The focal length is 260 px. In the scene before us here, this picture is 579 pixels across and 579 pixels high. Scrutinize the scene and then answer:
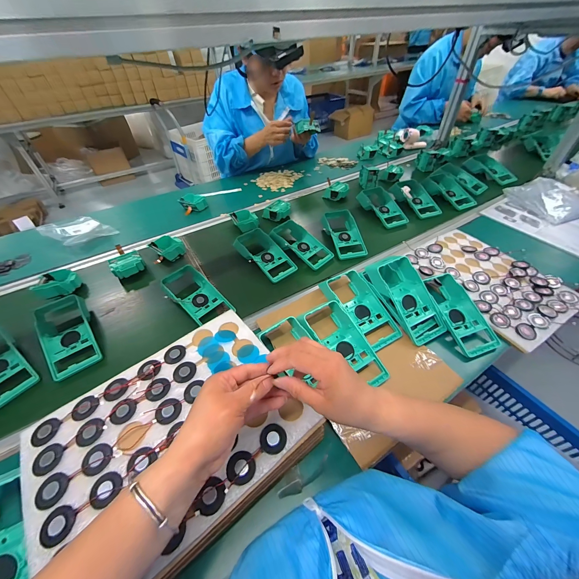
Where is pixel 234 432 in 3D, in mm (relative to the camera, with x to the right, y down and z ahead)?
(-53, 137, 248)

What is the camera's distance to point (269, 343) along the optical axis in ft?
1.686

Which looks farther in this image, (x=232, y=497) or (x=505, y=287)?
(x=505, y=287)

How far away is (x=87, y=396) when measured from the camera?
376mm

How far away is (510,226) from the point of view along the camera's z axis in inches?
32.26

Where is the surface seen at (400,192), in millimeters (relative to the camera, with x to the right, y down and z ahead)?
(385, -339, 907)

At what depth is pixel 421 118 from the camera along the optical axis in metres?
1.579

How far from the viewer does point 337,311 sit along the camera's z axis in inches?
20.92

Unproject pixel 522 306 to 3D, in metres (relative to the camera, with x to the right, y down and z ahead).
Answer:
(0.505, 0.036, 0.564)

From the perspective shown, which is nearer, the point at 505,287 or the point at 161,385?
the point at 161,385

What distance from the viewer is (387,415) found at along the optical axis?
277mm

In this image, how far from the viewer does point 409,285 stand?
552 millimetres

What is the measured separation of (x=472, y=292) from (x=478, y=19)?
1.152 m

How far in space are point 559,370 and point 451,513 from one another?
213.6 cm

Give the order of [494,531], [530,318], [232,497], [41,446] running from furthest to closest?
[530,318] > [41,446] > [232,497] > [494,531]

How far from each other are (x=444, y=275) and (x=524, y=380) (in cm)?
195.8

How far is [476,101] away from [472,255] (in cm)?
161.6

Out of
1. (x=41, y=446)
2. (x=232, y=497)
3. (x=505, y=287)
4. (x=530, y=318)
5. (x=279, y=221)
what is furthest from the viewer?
(x=279, y=221)

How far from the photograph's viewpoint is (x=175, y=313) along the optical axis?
63.5cm

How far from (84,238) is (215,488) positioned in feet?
2.665

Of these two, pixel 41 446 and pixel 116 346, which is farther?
pixel 116 346

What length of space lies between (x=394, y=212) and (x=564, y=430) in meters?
0.799

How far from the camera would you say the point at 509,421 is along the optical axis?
0.867 m
